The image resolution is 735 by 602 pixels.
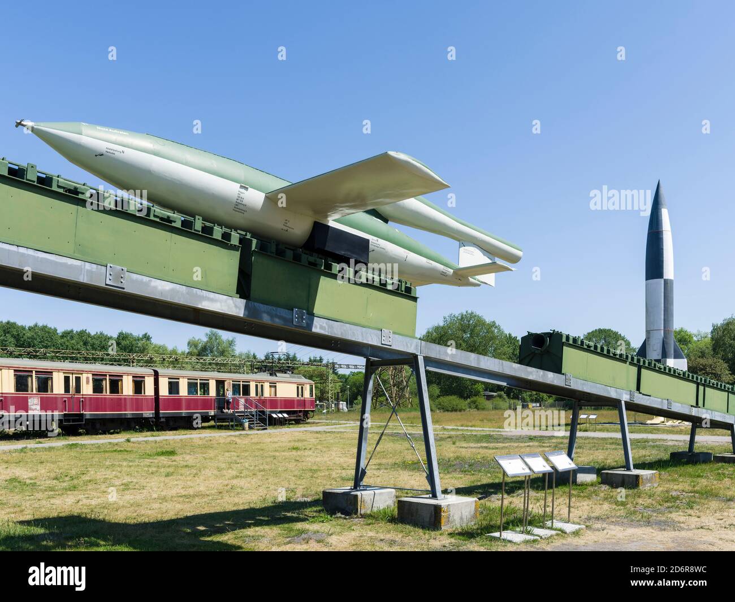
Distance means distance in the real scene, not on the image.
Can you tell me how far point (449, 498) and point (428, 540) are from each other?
160cm

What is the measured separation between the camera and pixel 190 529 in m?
11.3

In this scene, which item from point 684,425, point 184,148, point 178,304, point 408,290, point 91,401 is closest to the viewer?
point 178,304

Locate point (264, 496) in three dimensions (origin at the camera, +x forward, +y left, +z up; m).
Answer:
(15.42, 2.59, -4.92)

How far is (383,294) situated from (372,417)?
55.9m

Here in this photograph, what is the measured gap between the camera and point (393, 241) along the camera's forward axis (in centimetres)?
1387

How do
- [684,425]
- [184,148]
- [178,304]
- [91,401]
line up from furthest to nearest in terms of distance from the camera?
[684,425], [91,401], [184,148], [178,304]

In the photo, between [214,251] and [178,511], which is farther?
[178,511]

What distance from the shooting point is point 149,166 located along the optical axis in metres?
10.0

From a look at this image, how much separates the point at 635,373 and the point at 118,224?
15.7 metres

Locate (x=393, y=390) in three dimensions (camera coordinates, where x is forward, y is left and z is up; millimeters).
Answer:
(38688, -1663, -5686)

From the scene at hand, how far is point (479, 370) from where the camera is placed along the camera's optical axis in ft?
45.8

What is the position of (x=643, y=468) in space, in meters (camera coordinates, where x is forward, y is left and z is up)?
(20.62, -9.31, -5.66)

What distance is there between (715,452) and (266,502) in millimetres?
21035

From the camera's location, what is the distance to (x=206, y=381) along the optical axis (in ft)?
126

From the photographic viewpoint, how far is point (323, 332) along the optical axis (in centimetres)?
1079

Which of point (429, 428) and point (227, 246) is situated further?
point (429, 428)

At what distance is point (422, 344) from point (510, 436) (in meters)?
27.1

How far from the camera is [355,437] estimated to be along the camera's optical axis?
3566 cm

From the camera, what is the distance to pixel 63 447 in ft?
83.2

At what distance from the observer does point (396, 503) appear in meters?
13.2

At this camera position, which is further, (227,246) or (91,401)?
(91,401)
